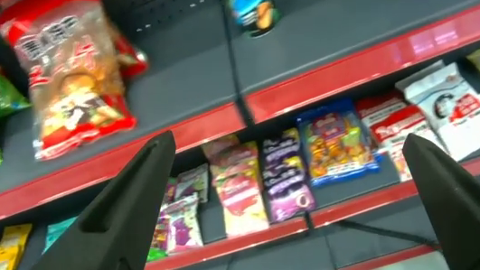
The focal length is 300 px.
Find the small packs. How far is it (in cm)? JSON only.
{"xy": [287, 169], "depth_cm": 78.6}
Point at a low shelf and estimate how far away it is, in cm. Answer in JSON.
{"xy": [387, 56], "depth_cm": 36.9}
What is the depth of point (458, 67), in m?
0.80
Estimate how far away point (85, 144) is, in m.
0.46
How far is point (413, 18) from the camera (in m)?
0.36
